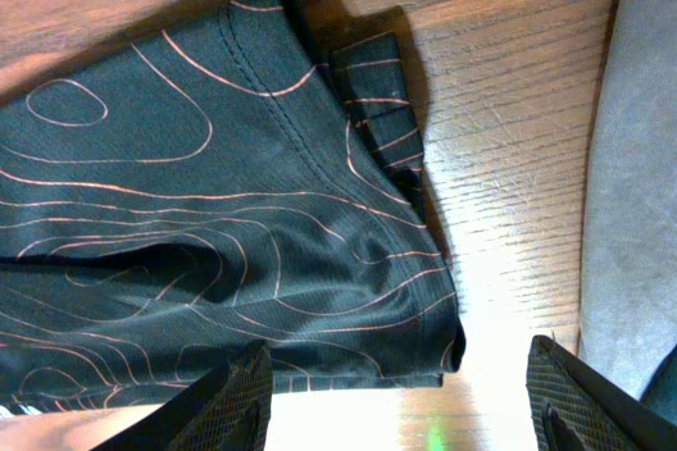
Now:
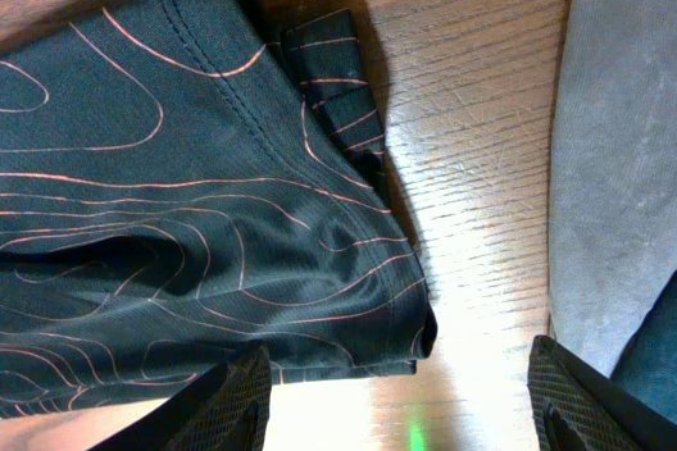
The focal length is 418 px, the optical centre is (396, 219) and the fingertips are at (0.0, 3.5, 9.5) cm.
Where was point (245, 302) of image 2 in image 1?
[277, 310]
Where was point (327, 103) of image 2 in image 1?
[370, 121]
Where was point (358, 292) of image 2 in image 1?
[388, 304]
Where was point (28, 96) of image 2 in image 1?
[89, 112]
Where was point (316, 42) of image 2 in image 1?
[361, 64]
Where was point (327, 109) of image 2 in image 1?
[370, 127]
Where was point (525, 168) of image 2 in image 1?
[560, 186]
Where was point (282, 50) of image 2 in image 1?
[330, 71]
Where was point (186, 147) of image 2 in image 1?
[233, 162]
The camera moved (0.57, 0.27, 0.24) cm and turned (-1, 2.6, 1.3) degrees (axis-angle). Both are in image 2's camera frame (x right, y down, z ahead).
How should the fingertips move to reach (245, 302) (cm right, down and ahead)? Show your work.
Same point in image 1: (277, 310)
Lens distortion: small
Without the rotation = (277, 310) rotated by (1, -2.6, -1.3) degrees = (259, 307)
Shift in x = 259 - 245 = 14 px
Pixels from centre = 259 - 396 = -137 px
Depth = (focal length * move right - pixels from centre * move ahead) / shift = (418 * 0.57 - (-137) * 0.24) / 14 = (238.26 - (-32.88)) / 14 = 271.14 / 14 = 19.4 cm
Right of the camera = (x - centre x) * depth / focal length = (245 - 396) * 19.4 / 418 = -7.0 cm
Down from the camera = (y - centre y) * depth / focal length = (302 - 219) * 19.4 / 418 = 3.9 cm
Offset = (right, down, depth) - fingertips = (-7.0, 3.9, 19.4) - (0.0, 3.5, 9.5) = (-7.0, 0.4, 9.9) cm
Would closing now pinch that exact spot? no
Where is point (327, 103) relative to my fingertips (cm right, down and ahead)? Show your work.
Same point in image 1: (370, 121)
Lens distortion: small
Without the rotation = (370, 121) rotated by (1, -2.6, -1.3) degrees = (348, 114)
Shift in x = 348 - 327 = 21 px
Pixels from centre = 348 - 396 = -48 px
Depth = (focal length * move right - pixels from centre * move ahead) / shift = (418 * 0.57 - (-48) * 0.24) / 21 = (238.26 - (-11.52)) / 21 = 249.78 / 21 = 11.9 cm
Right of the camera = (x - centre x) * depth / focal length = (327 - 396) * 11.9 / 418 = -2.0 cm
Down from the camera = (y - centre y) * depth / focal length = (103 - 219) * 11.9 / 418 = -3.3 cm
Offset = (right, down, depth) - fingertips = (-2.0, -3.3, 11.9) - (0.0, 3.5, 9.5) = (-2.0, -6.8, 2.4) cm
Would closing now pinch that exact spot? no
